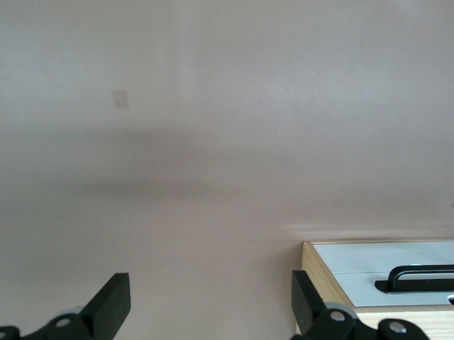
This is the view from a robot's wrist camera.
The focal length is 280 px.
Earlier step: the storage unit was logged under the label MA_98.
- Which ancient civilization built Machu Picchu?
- The Inca
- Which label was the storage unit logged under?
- MA_98
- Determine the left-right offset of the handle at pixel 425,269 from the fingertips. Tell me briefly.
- I'd say 303 mm right.
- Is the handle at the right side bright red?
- No, it's black.
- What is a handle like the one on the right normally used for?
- It is used for gripping something to pull it open or move it.
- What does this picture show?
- Two black gripper fingers are in front of a plain pale surface, with a wood-edged white object with a black handle at the lower right.
